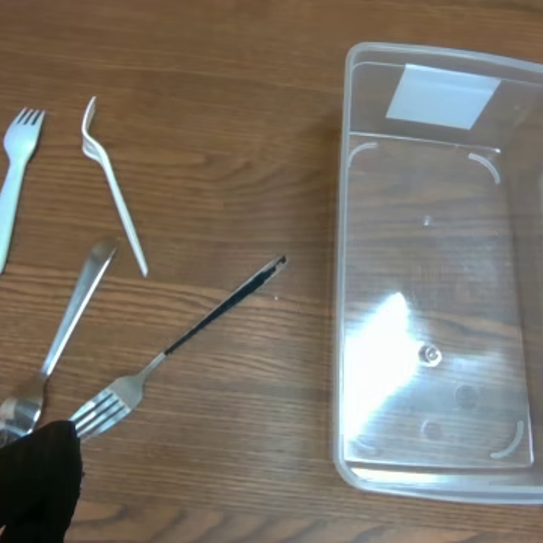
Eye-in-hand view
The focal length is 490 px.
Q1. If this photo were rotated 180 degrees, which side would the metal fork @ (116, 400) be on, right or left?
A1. right

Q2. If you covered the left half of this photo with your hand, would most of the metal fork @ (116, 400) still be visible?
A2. no

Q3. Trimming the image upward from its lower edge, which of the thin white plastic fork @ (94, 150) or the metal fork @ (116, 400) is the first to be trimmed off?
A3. the metal fork

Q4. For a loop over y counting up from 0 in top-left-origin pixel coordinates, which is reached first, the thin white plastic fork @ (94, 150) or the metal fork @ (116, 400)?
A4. the thin white plastic fork

